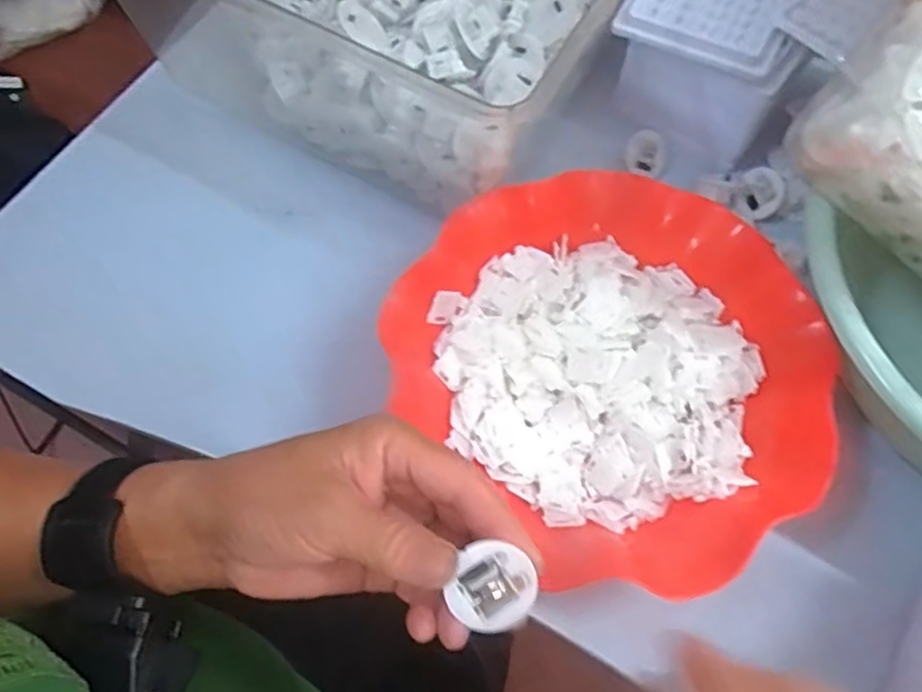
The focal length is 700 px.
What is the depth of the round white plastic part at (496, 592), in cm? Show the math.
Edges: (444, 587), (538, 587)
Real size ~ 3.4 cm
Apparent size = 538 - 444 = 94 px
Distance from the camera = focal length * real size / apparent size = 700 * 3.4 / 94 = 25.3 cm
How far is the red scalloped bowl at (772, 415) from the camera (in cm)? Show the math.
Edges: (380, 342), (837, 345)
Real size ~ 24.8 cm
Apparent size = sqrt((837 - 380)**2 + (345 - 342)**2) = 457 px
Distance from the camera = focal length * real size / apparent size = 700 * 24.8 / 457 = 38.0 cm
